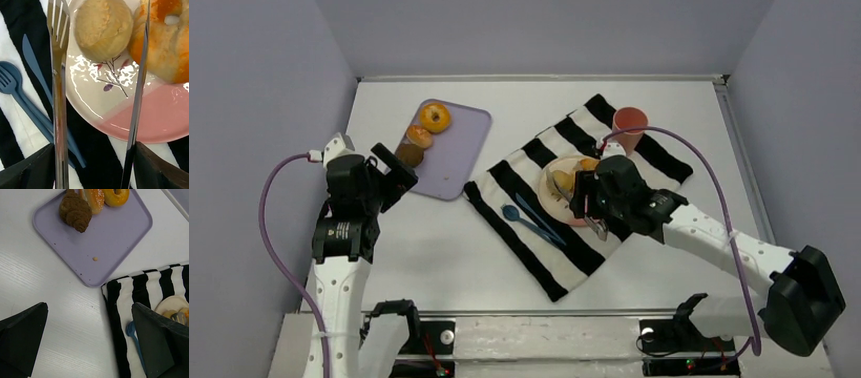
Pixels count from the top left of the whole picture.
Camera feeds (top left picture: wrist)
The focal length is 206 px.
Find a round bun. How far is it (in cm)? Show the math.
Location: (102, 25)
Edges: (73, 28), (132, 28)
Size in pixels = 132 − 73 = 59 px
Physical size ≈ 6.0 cm
Depth = focal length × physical size / size in pixels = 206 × 6.0 / 59 = 20.9 cm
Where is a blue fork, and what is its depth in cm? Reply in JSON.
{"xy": [5, 80], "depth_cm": 27.2}
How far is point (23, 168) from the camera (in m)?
0.095
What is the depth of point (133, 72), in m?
0.229
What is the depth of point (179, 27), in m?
0.184
